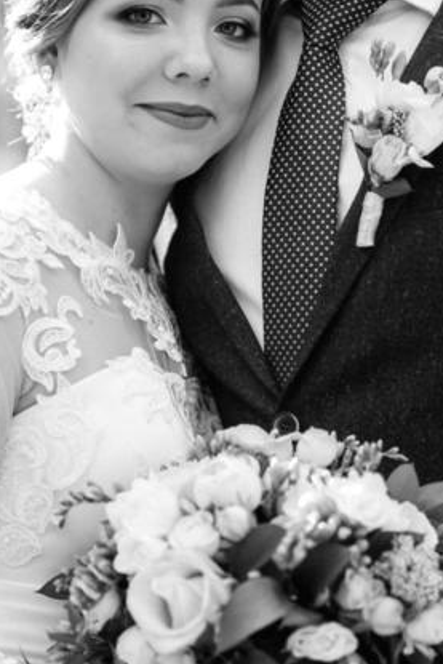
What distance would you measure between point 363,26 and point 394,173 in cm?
47

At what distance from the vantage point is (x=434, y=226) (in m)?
2.79

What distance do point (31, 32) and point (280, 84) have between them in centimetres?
50

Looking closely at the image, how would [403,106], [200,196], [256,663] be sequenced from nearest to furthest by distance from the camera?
[256,663] < [403,106] < [200,196]

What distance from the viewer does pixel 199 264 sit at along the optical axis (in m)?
3.11

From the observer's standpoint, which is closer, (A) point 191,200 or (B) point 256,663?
(B) point 256,663

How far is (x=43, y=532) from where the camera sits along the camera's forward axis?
9.23 ft

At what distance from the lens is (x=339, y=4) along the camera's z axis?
10.2 ft

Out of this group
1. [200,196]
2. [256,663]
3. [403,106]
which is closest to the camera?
[256,663]

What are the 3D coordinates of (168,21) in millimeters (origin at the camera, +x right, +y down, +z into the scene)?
(-99, -580, 3066)

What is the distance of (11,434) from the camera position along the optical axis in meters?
2.80

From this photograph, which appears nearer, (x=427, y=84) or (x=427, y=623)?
(x=427, y=623)

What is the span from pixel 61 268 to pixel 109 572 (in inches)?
28.3

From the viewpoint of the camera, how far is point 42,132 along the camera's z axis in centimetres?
333

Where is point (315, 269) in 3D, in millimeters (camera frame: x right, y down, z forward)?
(168, -111, 2927)

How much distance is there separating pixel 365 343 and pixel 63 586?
0.66 metres

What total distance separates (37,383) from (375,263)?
0.61 m

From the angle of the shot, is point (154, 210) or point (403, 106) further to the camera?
point (154, 210)

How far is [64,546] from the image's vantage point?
2837 mm

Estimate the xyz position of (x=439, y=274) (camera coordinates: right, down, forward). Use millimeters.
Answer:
(367, -97, 2768)

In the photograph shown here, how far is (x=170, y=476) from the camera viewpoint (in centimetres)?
244

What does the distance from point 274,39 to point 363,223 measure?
611 millimetres

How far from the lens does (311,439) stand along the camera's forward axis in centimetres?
249
